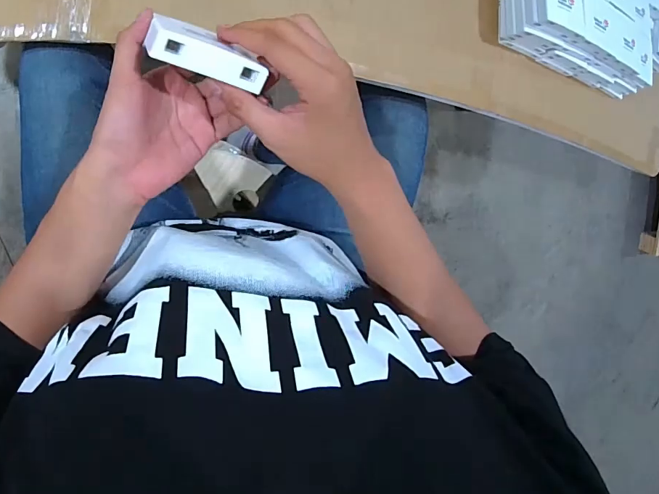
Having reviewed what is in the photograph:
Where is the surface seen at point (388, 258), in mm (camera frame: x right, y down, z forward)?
(52, 10, 384)

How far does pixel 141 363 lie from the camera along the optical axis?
222mm

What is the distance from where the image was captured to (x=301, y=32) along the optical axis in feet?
1.001

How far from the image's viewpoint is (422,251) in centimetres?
38.7

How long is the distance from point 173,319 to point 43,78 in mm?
404

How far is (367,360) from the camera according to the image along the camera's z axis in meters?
0.276

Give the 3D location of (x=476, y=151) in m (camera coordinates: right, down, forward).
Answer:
(0.522, -0.315, 1.459)

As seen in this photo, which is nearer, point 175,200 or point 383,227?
point 383,227

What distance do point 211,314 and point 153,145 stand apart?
0.141 metres

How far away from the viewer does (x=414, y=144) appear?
65.2 cm

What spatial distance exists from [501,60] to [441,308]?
0.440m

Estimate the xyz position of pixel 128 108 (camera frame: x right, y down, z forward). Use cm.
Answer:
(-14.1, -10.1, 28.6)

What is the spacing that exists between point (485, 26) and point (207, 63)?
50.1 centimetres

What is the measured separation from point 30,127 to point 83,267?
278 mm

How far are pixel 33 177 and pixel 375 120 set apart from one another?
1.502ft

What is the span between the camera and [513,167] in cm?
150.9

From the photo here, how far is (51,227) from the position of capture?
0.290 m

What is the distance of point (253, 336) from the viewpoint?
27.2 centimetres

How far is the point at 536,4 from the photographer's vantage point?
502mm
